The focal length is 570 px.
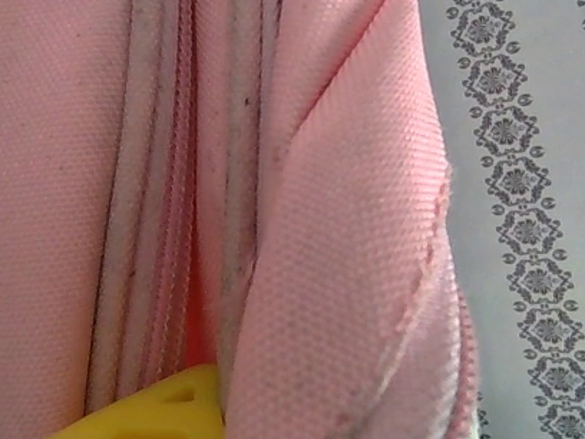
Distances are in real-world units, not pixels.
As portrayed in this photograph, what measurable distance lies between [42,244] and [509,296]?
2.259 ft

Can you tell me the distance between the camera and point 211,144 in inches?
3.40

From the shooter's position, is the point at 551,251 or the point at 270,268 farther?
the point at 551,251

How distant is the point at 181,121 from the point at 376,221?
0.147 feet

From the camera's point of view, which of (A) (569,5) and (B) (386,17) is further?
(A) (569,5)

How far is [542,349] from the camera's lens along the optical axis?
69.6 centimetres

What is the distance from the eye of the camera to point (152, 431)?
2.80 inches

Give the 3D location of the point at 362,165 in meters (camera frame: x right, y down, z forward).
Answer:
(0.008, -0.006, 0.066)

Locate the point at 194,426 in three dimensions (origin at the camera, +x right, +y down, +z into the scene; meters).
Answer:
(-0.012, 0.026, 0.071)

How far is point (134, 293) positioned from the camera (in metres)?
0.092

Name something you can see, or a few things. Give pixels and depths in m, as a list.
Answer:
- student bag (10, 134): 0.099 m

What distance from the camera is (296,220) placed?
6.5 centimetres

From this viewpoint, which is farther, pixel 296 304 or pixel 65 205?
pixel 65 205

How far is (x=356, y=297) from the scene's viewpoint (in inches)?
2.38

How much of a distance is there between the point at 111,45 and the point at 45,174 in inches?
0.98

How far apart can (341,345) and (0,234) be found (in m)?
0.070

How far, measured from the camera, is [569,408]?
694 mm

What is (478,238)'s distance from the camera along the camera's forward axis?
71.1cm
